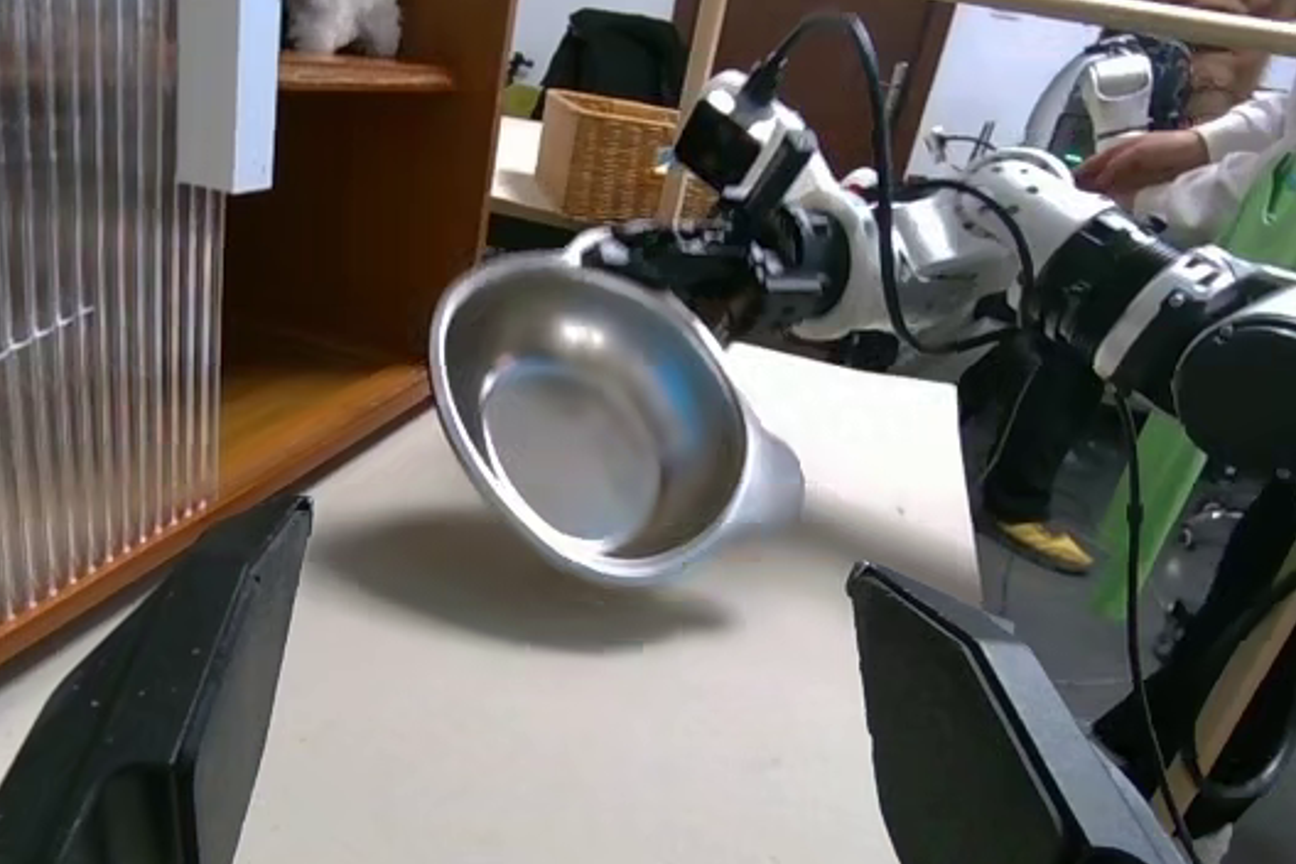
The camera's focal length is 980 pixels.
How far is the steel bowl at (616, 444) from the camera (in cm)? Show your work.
Physical size ~ 13.8 cm
Edge pixels: (492, 263), (695, 558)
Size in pixels = sqrt((695 - 492)**2 + (558 - 263)**2) = 358 px
Distance = focal length * physical size / size in pixels = 980 * 13.8 / 358 = 37.8 cm
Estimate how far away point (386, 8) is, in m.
0.41
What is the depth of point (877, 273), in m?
0.42
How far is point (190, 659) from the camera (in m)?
0.07
